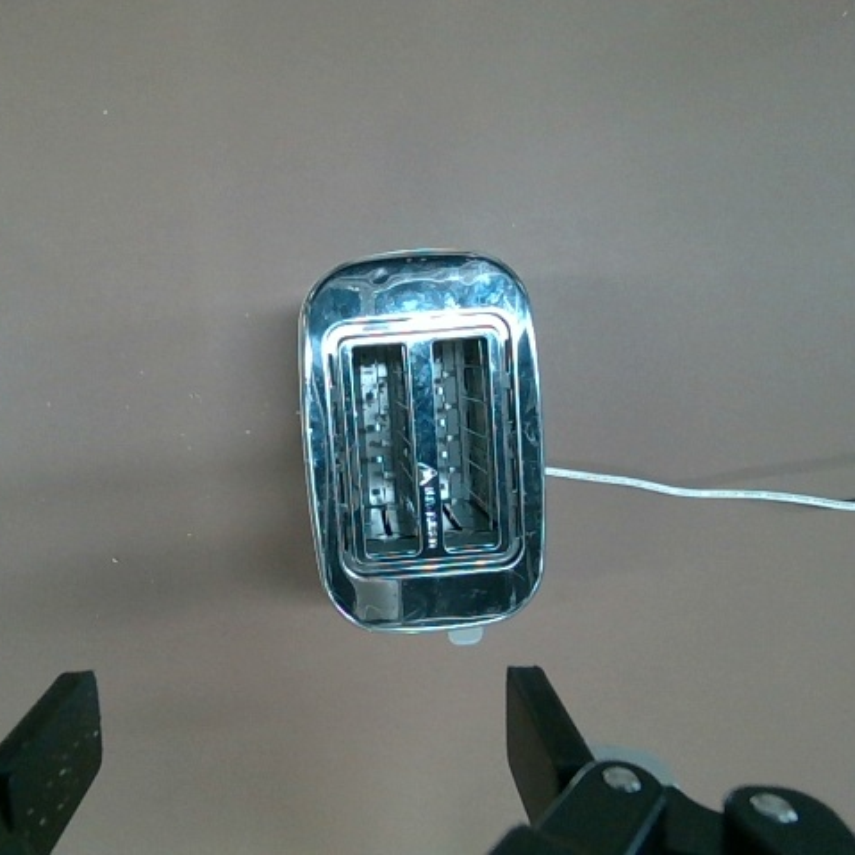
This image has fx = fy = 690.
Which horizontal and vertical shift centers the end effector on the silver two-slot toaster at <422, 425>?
Right by 60mm / up by 29mm
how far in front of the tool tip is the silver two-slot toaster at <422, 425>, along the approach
284mm
